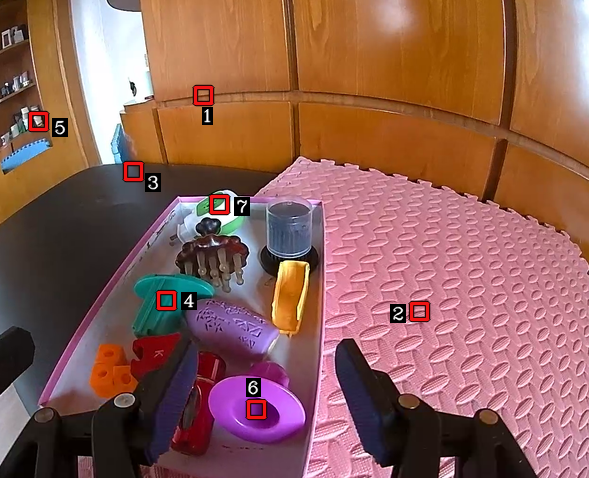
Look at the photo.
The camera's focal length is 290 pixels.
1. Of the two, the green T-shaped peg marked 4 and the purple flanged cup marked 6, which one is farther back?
the green T-shaped peg
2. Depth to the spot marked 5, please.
approx. 133.0 cm
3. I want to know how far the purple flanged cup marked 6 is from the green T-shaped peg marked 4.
approx. 11.0 cm
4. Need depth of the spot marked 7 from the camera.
approx. 29.5 cm
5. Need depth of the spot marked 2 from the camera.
approx. 24.5 cm
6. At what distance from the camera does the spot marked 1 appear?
approx. 56.6 cm
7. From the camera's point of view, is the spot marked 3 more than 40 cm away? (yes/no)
yes
